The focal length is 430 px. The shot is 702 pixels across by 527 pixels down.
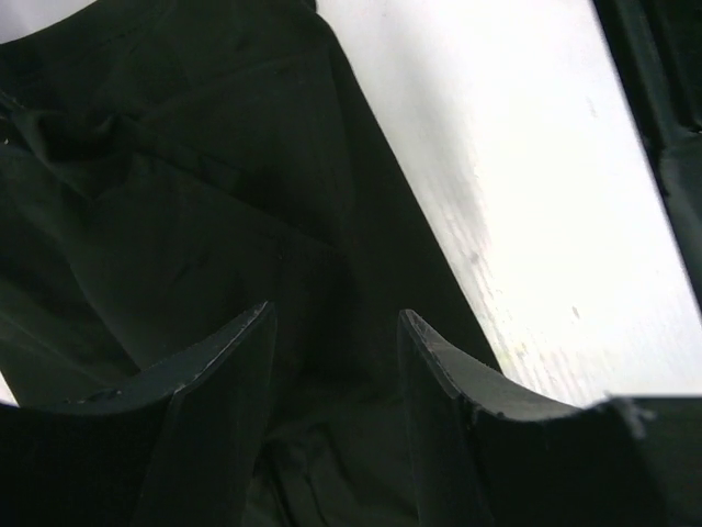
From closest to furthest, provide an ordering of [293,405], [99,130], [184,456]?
[184,456] < [99,130] < [293,405]

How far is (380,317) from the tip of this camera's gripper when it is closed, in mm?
56

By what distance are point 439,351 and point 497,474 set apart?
0.048 meters

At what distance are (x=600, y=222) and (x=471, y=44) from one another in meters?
0.103

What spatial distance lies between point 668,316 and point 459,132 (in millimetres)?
137

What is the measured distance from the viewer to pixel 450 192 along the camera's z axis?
20.4 centimetres

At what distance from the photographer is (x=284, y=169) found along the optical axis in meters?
0.194

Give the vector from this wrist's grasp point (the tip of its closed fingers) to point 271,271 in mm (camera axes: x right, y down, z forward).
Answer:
(-28, -16, 37)

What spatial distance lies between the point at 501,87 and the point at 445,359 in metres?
0.154

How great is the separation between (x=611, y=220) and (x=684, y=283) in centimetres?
4.9

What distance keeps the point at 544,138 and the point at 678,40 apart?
0.230ft

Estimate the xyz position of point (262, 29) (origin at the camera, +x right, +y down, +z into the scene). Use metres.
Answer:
(-0.037, -0.104, 0.186)

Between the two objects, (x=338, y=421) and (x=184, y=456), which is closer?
(x=184, y=456)

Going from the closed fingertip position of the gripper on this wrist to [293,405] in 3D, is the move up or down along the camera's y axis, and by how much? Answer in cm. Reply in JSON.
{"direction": "down", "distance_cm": 4.7}

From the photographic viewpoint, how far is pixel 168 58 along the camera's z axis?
191 mm

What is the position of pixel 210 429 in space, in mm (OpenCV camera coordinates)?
(-28, 33, 88)

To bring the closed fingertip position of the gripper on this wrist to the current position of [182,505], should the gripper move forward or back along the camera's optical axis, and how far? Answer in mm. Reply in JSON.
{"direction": "back", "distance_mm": 73}

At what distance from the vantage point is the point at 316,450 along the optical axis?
21.2 cm

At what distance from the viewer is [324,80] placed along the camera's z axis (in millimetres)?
190

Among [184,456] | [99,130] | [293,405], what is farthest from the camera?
[293,405]

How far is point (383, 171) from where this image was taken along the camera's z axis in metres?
0.197

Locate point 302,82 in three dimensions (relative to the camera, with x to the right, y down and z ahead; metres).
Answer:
(-0.021, -0.082, 0.189)

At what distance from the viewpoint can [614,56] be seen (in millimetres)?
196

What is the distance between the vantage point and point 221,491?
3.75 inches

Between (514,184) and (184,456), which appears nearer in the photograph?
(184,456)

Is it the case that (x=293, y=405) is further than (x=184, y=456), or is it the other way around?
(x=293, y=405)

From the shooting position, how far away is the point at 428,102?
200mm
